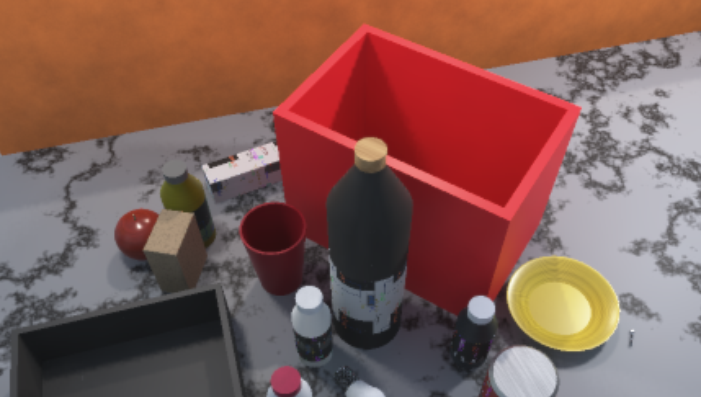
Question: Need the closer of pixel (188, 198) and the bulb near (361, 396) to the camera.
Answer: The bulb near (361, 396)

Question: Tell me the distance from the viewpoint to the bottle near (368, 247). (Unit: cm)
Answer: 64.9cm

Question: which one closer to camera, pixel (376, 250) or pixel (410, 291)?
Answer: Pixel (376, 250)

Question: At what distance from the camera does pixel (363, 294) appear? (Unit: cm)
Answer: 71.7cm

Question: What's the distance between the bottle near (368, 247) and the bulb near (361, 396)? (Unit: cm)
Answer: 19.5cm

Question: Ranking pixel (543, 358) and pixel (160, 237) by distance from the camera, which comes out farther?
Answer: Pixel (160, 237)

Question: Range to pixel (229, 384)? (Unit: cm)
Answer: 78.3cm

